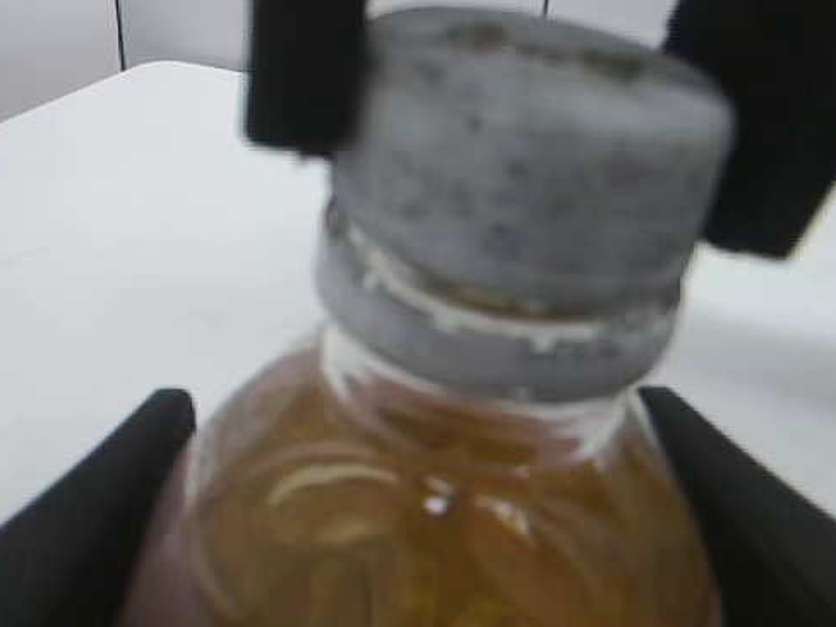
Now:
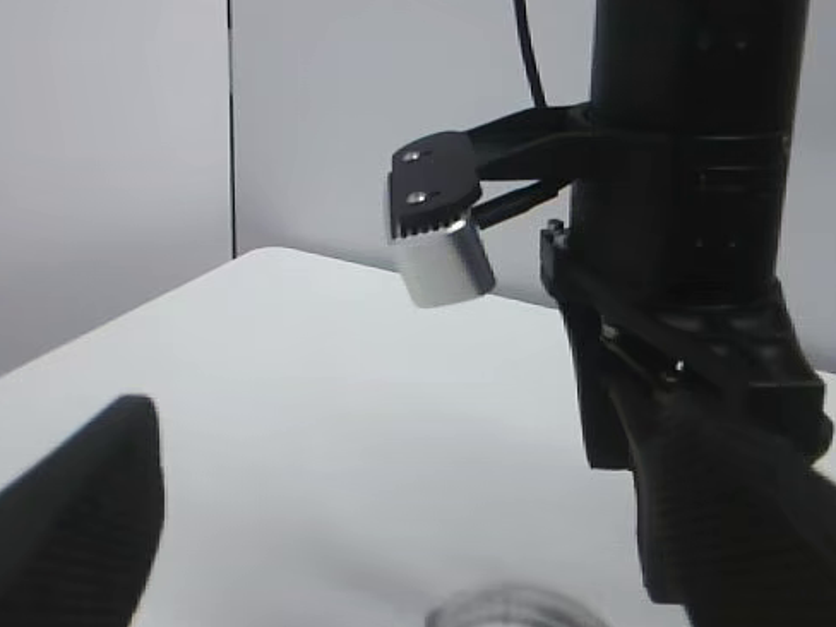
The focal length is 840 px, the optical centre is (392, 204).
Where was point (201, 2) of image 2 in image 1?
out of view
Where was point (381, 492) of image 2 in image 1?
[291, 281]
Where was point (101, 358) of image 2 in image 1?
out of view
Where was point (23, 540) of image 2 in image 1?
on the gripper
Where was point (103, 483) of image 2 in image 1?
on the gripper
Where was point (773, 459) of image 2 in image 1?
on the gripper
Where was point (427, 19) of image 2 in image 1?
out of view
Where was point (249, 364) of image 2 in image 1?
[145, 166]
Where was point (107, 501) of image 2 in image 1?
on the gripper
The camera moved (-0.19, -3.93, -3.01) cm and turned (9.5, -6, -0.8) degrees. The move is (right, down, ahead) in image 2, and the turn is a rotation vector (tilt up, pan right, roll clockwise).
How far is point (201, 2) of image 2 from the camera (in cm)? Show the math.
Match in image 1: out of view, so can't triangulate
Estimated depth ≈ 68.0 cm
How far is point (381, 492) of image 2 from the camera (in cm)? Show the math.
Match in image 1: (291, 281)
Lens distortion: small
With the camera's turn undone = (291, 281) rotated by (-9.5, 6, 0.8) degrees = (376, 423)
Shift in y = 423 − 492 = -69 px
Pixels from centre = 423 − 204 = 219 px
Depth = (focal length × move down − pixels from centre × move ahead) / shift = (840 × (-3.93) − 219 × (-3.01)) / (-69) = (-3301.2 − (-659.19)) / (-69) = -2642.01 / (-69) = 38.3 cm
